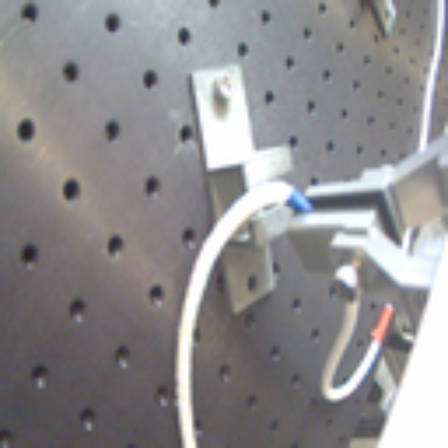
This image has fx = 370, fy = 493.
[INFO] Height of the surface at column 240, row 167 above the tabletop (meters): 0.026
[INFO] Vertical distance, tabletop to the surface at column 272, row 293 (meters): 0.000
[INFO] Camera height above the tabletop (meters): 0.140
